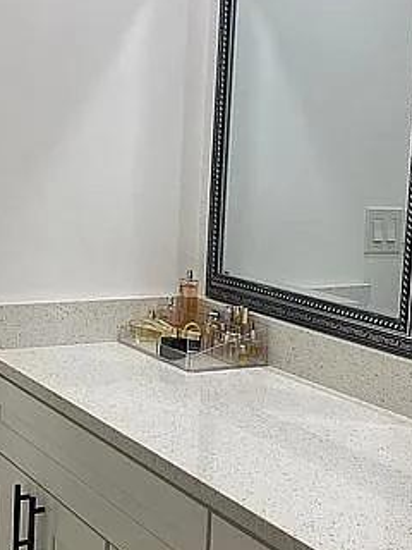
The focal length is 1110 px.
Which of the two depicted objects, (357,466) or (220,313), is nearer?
(357,466)

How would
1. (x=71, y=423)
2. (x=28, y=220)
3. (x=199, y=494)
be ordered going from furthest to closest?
1. (x=28, y=220)
2. (x=71, y=423)
3. (x=199, y=494)

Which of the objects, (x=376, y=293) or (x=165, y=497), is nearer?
(x=165, y=497)

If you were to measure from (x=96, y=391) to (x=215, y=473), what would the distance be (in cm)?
49

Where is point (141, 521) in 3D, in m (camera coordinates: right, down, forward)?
(-0.11, 0.40, 1.82)

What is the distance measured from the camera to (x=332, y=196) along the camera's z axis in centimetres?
229

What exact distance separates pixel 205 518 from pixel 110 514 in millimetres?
311

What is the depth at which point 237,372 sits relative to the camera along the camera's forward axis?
93.5 inches

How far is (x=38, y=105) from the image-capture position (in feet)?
7.92

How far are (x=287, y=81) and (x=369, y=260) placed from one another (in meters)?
0.46

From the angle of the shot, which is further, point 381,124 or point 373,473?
point 381,124

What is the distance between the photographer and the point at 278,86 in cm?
242

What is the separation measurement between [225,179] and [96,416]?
2.72 feet

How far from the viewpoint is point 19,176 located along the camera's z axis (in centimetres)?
241

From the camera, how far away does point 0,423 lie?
2340 millimetres

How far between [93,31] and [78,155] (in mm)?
276

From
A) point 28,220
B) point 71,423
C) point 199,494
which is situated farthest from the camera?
point 28,220

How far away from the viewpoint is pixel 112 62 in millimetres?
2495

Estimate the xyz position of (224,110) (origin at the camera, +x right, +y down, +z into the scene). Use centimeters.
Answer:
(4, -38, 256)

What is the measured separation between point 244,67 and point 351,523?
4.21 ft

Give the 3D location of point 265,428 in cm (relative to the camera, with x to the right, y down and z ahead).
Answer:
(10, 27, 196)

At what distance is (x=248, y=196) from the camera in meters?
2.52

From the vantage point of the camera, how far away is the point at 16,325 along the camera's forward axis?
243 centimetres
